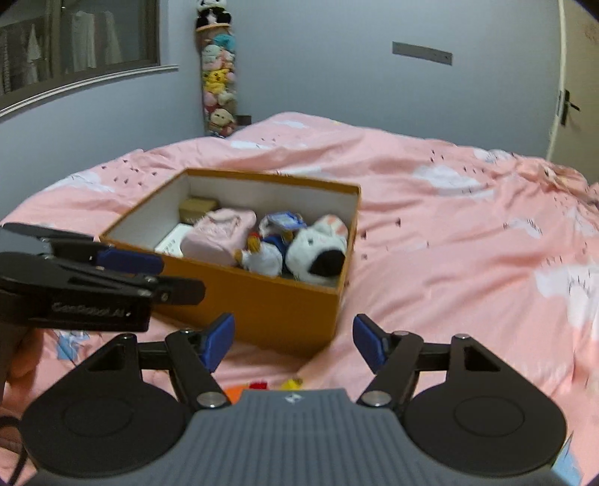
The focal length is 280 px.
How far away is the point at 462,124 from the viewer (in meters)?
1.283

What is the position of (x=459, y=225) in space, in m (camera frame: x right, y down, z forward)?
(0.291, -0.050, 0.396)

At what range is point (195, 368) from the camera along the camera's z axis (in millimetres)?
69

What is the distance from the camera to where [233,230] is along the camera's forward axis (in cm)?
35.3

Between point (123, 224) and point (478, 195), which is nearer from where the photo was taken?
point (123, 224)

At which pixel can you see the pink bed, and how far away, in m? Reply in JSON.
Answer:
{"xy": [468, 231], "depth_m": 0.378}

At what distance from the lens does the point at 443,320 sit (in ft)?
0.766

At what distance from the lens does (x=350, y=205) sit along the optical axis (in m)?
0.395

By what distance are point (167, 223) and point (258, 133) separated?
481 mm

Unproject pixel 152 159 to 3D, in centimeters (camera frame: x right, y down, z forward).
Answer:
(-29.0, -20.4, 50.6)

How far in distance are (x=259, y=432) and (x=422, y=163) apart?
0.638 meters

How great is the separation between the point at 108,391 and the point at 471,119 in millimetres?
1846

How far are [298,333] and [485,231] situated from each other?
1.180ft

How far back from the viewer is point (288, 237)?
35.3 cm

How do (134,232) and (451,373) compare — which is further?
(134,232)

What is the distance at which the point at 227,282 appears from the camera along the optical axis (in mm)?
243

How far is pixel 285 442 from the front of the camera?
43 millimetres

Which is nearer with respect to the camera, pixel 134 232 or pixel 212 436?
pixel 212 436
